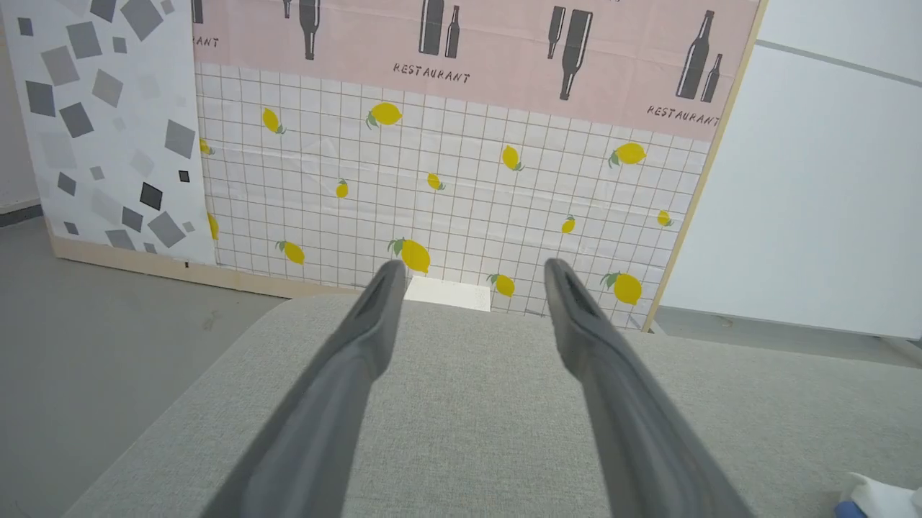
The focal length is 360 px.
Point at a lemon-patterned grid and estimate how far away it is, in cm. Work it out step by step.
Location: (485, 214)
Edges: (204, 162), (676, 235)
Apparent size = sqrt((676 - 204)^2 + (235 - 162)^2) = 478 px
Real size ≈ 126.2 cm
Depth = focal length * real size / apparent size = 360 * 126.2 / 478 = 95.0 cm
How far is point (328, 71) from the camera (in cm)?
82.5
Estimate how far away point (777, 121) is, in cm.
95.5
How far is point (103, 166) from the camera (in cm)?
94.8
